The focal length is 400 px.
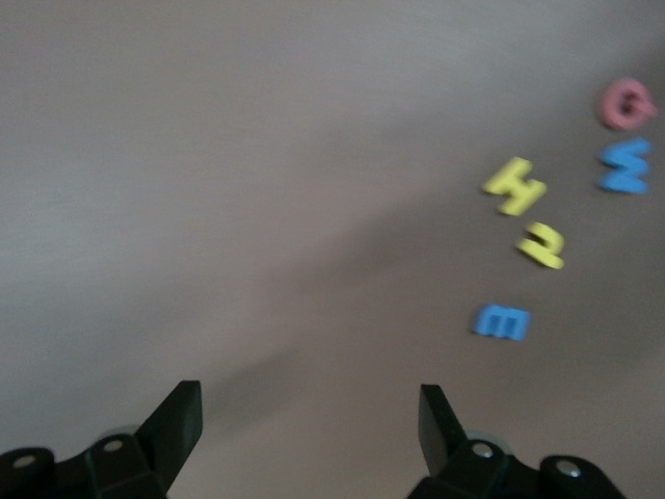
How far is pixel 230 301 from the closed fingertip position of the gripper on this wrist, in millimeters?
127

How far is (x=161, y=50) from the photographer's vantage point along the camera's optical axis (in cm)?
23.7

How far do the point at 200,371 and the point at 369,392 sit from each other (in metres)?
0.124

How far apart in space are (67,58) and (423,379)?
1.031 feet

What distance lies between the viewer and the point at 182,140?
24.8cm

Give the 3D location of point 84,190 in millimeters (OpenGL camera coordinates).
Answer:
(-153, 38, -243)

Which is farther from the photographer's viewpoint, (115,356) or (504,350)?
(504,350)

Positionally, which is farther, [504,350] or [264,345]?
[504,350]

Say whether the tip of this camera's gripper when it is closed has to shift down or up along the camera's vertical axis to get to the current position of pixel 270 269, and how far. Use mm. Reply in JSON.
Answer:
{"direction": "up", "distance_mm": 52}

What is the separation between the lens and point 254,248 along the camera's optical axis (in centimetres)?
26.7

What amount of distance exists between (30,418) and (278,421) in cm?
16.3

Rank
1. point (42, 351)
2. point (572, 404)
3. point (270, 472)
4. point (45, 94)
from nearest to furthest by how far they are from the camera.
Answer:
point (45, 94)
point (42, 351)
point (270, 472)
point (572, 404)

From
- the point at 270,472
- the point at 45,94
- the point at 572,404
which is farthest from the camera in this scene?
the point at 572,404

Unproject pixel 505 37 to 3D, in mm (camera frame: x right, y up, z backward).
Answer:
(115, 146, -270)

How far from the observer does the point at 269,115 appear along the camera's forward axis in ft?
0.832

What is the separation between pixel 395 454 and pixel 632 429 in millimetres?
218

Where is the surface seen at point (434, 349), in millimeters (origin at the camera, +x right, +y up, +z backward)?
(75, -73, -305)

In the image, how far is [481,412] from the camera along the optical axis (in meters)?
0.323

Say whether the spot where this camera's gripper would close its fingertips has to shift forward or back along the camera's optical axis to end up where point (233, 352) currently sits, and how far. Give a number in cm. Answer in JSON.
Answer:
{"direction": "forward", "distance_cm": 11.4}

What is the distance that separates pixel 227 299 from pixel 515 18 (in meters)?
0.271

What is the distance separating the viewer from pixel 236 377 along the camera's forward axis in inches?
11.10

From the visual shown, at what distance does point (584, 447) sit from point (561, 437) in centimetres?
2.7

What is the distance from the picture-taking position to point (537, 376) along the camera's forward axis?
32.6cm

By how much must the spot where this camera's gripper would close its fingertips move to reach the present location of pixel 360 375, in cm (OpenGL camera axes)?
(2.8, -2.8, -13.4)

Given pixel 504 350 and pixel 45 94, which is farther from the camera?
pixel 504 350

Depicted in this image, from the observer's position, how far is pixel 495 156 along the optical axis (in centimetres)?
28.4

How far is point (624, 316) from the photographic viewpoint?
32.9 centimetres
